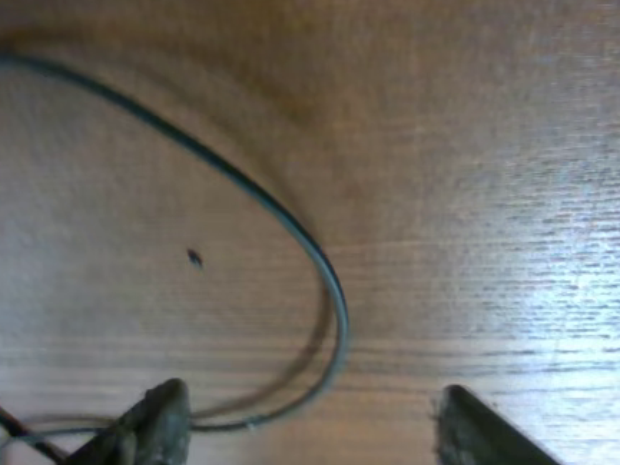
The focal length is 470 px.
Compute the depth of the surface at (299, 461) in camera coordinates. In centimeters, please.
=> approximately 20.9cm
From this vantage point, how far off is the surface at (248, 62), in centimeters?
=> approximately 12.0cm
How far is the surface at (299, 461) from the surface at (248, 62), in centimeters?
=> approximately 17.2cm
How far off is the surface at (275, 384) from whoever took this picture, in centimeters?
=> approximately 18.3cm
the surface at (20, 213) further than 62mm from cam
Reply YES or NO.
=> YES
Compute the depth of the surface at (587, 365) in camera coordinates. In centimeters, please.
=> approximately 15.9cm
